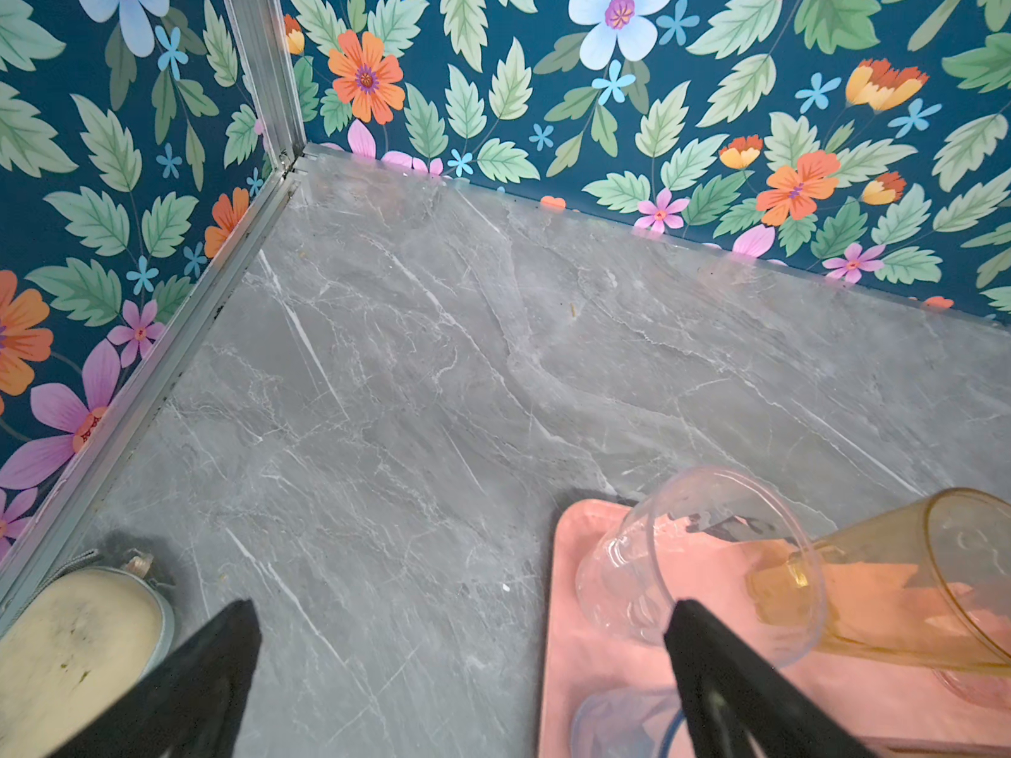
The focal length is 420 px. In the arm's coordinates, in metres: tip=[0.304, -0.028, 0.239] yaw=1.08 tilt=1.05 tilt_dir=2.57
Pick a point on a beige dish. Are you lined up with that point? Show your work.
Beige dish: pixel (49, 655)
Where the gripper would land, going straight down: (428, 658)
Offset right in the image: about -0.199 m
Offset up in the image: about -0.001 m
Image right, in the arm's axes = (cos(yaw), sin(yaw)) = (cos(1.08), sin(1.08)) = (0.471, 0.882)
Image up, in the arm's axes = (-sin(yaw), cos(yaw)) = (-0.882, 0.471)
Move = offset right * image right + offset up * image up = -0.199 * (0.471, 0.882) + (-0.001) * (-0.882, 0.471) = (-0.093, -0.176) m
New position = tip + move = (0.304, -0.028) + (-0.093, -0.176) = (0.211, -0.204) m
Distance to move = sqrt((-0.093)^2 + (-0.176)^2) = 0.199 m
Lined up (within 0.02 m)? 0.199 >= 0.02, so no
